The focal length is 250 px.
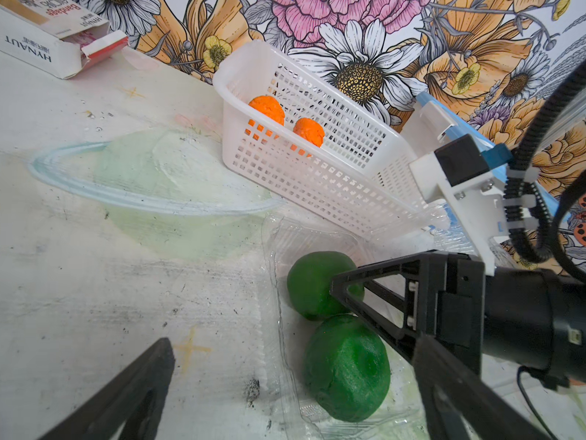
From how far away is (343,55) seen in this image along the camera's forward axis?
18.95 inches

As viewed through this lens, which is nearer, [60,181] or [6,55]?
[60,181]

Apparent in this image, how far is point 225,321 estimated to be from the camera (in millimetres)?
217

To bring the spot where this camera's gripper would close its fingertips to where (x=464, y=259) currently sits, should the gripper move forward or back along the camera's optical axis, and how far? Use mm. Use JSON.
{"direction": "forward", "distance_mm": 56}

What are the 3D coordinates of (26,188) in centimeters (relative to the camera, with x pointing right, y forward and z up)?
(-21.5, 20.2, 2.4)

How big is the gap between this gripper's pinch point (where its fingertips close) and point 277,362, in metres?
0.139

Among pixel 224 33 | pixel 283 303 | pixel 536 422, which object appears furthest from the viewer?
pixel 224 33

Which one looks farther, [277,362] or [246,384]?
[277,362]

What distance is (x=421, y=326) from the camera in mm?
158

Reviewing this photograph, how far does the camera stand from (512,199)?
0.511 ft

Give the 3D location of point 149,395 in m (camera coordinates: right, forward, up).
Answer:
(-0.048, 0.084, -0.054)

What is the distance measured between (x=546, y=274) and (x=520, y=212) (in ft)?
0.135

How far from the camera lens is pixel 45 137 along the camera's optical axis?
236 millimetres

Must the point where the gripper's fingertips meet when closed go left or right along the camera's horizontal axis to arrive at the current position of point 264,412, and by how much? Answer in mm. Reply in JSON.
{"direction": "left", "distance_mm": 23}

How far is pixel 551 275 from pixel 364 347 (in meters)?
0.133

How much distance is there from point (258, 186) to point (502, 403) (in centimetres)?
31.1

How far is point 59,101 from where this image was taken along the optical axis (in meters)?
0.268

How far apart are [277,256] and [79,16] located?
37.1cm

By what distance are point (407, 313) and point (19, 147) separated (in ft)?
1.139

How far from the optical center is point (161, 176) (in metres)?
0.274

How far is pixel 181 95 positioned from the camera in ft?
1.256

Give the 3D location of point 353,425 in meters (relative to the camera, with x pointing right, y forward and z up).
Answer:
(0.053, 0.218, -0.167)

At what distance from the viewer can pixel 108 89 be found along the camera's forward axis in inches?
12.37

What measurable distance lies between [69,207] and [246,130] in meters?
0.173

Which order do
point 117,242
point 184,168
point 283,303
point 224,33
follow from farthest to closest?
1. point 224,33
2. point 184,168
3. point 283,303
4. point 117,242

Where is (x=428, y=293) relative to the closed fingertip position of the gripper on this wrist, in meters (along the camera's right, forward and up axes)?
(0.084, 0.060, 0.004)

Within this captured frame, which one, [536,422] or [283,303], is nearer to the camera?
[283,303]
